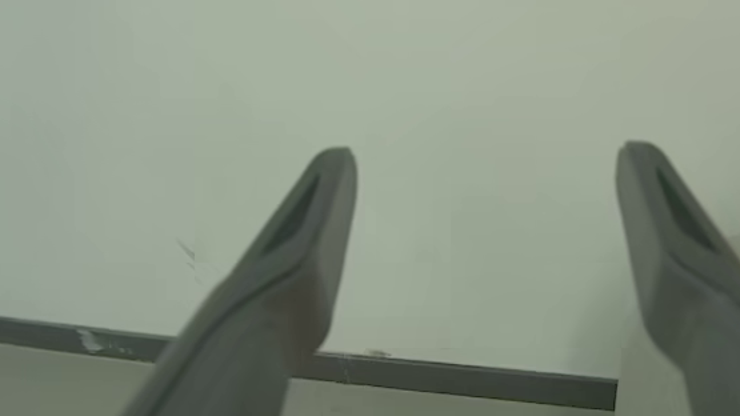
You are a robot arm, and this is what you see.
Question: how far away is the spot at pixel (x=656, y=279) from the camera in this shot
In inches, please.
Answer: about 3.3 inches

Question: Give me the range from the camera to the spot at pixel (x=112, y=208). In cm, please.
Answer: about 73.9 centimeters

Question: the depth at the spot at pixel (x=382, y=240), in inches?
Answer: about 25.4 inches

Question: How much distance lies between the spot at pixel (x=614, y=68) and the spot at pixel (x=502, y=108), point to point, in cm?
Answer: about 9.3 centimeters

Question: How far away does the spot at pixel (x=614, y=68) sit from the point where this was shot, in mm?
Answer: about 462 millimeters

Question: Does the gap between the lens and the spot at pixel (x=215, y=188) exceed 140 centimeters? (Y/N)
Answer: N

